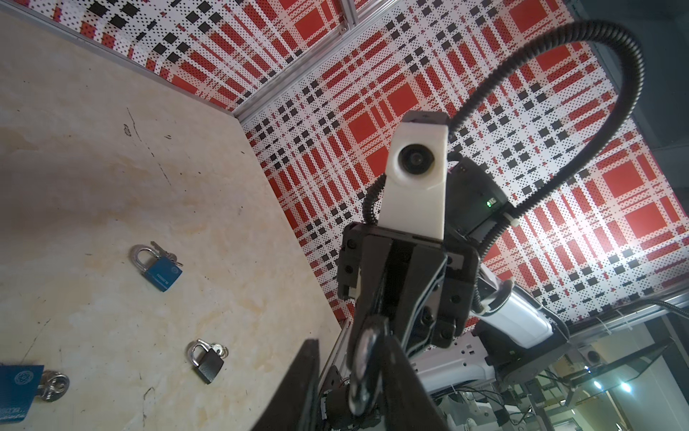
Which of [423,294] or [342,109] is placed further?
[342,109]

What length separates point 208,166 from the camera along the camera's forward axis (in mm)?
540

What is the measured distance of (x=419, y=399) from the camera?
6.4 centimetres

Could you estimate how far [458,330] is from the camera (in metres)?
0.178

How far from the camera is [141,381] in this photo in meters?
0.271

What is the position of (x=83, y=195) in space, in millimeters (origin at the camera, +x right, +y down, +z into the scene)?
(-335, -21, 305)

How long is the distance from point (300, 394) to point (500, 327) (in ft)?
1.289

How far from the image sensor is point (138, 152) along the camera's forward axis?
402 millimetres

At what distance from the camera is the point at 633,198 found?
622 millimetres

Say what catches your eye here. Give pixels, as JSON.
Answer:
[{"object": "shackle", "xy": [367, 355]}]

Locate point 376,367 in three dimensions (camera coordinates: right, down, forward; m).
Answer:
(0.010, 0.055, 0.092)

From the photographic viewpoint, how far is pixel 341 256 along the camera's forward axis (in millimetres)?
190

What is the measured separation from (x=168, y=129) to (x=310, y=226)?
451 millimetres

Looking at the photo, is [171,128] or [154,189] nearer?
[154,189]

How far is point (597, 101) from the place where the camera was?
62.4 cm

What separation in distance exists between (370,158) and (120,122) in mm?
571

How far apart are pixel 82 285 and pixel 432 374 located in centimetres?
51.0
